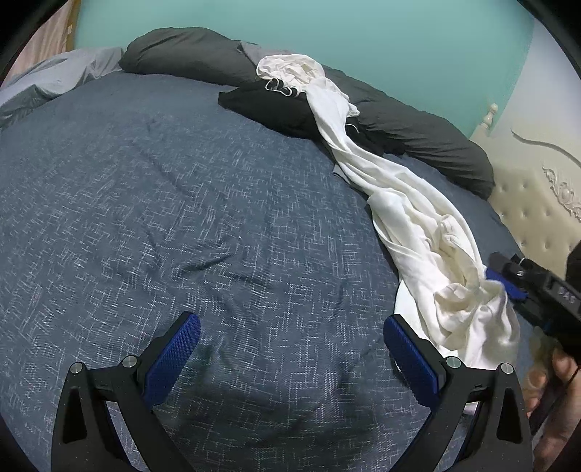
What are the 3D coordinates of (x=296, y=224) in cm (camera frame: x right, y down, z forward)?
(0.5, -2.4, 23.9)

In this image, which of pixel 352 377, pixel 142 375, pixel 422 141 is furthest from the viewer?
pixel 422 141

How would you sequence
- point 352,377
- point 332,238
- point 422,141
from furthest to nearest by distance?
point 422,141
point 332,238
point 352,377

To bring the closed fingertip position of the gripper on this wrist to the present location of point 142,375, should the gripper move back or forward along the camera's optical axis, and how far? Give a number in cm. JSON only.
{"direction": "back", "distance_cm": 7.8}

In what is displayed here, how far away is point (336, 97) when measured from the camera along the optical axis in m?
0.467

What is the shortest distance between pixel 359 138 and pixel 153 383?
60.2 cm

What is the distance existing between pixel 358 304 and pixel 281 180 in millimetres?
188

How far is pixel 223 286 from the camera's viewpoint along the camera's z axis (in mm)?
170

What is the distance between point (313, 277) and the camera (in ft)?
0.652

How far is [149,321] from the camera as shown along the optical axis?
0.130 m

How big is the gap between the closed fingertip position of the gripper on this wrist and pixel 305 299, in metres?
0.053

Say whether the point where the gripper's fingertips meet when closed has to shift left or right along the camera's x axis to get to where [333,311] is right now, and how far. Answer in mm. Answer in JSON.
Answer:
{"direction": "right", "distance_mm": 35}

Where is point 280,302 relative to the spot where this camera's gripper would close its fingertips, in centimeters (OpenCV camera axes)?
(-0.9, 0.9, 4.4)

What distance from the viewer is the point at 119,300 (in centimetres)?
12.7

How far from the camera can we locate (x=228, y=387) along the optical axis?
0.404ft

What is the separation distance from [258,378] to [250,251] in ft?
0.354

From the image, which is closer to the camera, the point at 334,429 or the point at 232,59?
the point at 334,429

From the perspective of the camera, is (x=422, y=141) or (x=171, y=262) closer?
(x=171, y=262)

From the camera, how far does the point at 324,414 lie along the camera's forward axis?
0.126 meters

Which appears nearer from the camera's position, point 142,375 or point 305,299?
point 142,375

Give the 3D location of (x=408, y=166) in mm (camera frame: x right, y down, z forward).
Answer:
(367, -255, 602)

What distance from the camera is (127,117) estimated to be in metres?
0.283

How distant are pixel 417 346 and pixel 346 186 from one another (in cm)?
30.2

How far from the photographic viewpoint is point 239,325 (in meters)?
0.155

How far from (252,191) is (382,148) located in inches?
18.78

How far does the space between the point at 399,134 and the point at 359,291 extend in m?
0.716

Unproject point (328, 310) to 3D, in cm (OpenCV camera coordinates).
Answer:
(3.1, 5.3, 18.1)
